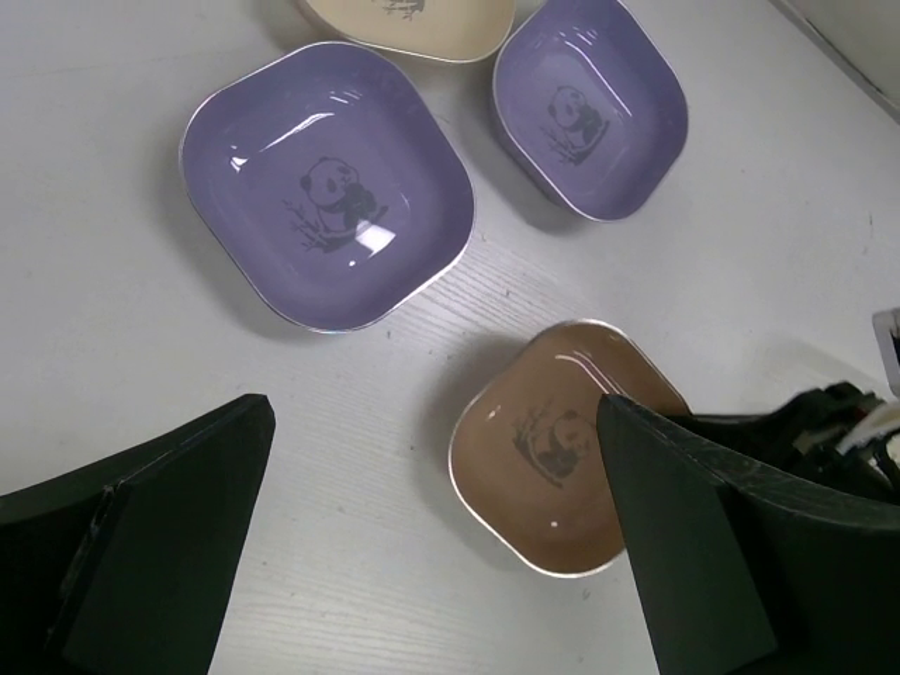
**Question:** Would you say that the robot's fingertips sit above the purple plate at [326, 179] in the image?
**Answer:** No.

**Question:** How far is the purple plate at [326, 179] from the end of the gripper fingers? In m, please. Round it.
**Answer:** 0.22 metres.

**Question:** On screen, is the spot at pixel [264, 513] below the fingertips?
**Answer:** Yes.

